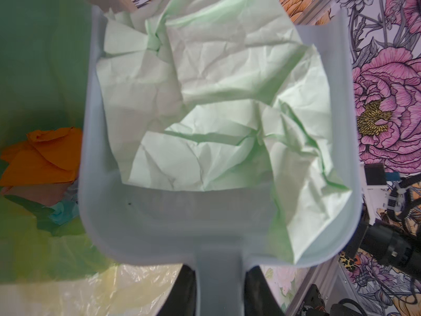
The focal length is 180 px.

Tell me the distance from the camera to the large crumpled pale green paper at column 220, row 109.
about 2.9 in
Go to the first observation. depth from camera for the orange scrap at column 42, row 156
about 10.7 in
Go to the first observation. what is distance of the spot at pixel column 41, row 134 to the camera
about 10.9 in
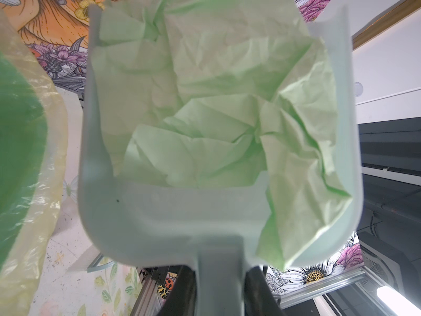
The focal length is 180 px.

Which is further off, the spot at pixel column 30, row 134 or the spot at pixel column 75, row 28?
the spot at pixel column 75, row 28
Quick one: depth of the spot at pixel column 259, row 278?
about 2.9 in
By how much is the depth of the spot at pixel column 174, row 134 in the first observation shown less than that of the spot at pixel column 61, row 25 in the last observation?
11.9 in
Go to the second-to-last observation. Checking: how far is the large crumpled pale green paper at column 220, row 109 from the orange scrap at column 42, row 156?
about 12.4 in
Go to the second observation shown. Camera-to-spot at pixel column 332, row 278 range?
about 31.4 in
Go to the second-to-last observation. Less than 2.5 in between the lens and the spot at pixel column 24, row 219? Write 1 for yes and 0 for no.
0
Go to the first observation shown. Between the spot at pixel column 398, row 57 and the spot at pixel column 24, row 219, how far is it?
about 30.9 in
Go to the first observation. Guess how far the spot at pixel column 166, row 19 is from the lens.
about 3.1 in
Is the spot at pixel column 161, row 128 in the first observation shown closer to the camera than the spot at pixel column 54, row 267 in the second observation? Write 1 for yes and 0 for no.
1
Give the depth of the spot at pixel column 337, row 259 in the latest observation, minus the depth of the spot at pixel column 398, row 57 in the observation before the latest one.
13.4 in
